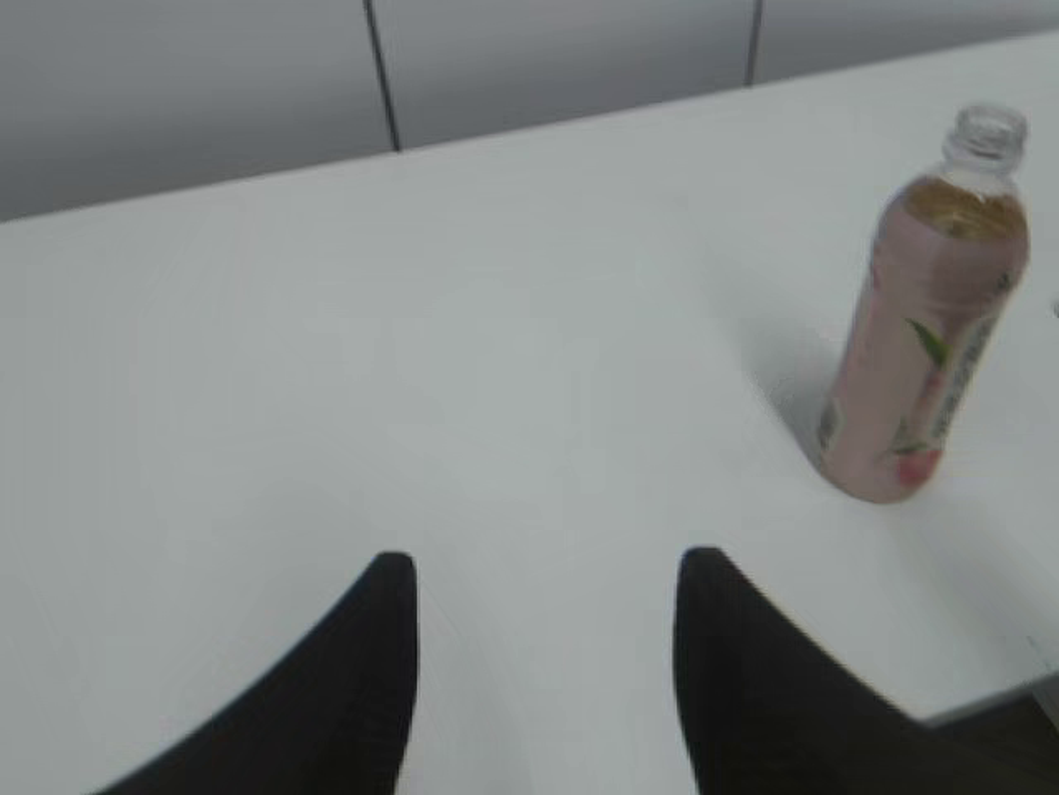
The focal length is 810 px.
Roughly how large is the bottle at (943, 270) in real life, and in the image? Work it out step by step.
Actual size ≈ 19.8 cm
Edge pixels: (867, 498), (998, 107)
Size in pixels = √((998 - 867)² + (498 - 107)²) = 412 px
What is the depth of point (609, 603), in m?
0.399
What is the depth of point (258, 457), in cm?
47.0
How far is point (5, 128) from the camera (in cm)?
66.2
